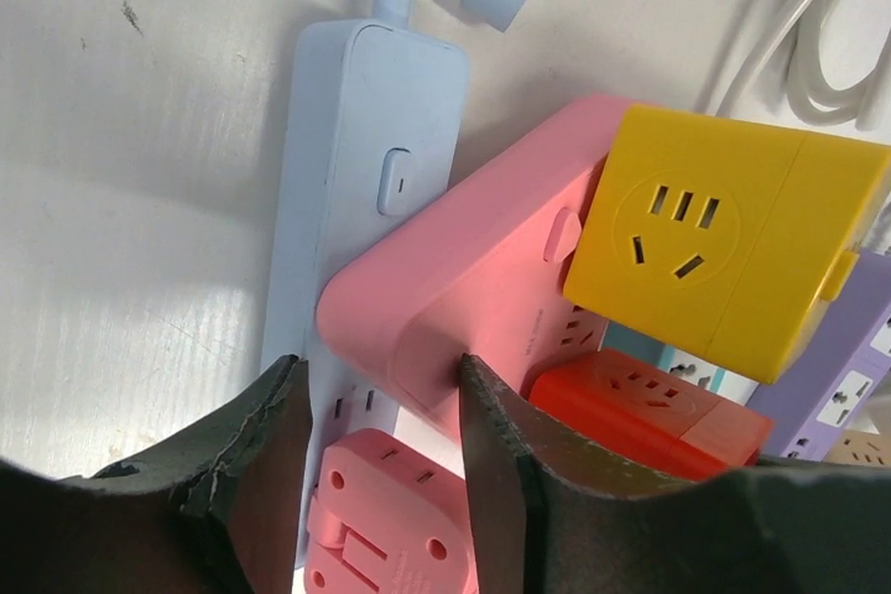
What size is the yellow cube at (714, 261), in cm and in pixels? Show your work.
Actual span ≈ 5.7 cm
Edges: (680, 348), (768, 125)
Span in pixels = √((768 - 680)² + (348 - 125)²) = 240 px
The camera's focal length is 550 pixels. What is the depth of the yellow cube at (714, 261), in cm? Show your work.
Distance from the camera = focal length × actual span / span in pixels = 550 × 5.7 / 240 = 13.1 cm
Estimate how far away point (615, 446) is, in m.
0.160
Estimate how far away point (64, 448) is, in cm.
17.9
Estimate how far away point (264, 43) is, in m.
0.156
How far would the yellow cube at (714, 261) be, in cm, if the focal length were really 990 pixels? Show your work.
Distance from the camera = focal length × actual span / span in pixels = 990 × 5.7 / 240 = 23.5 cm
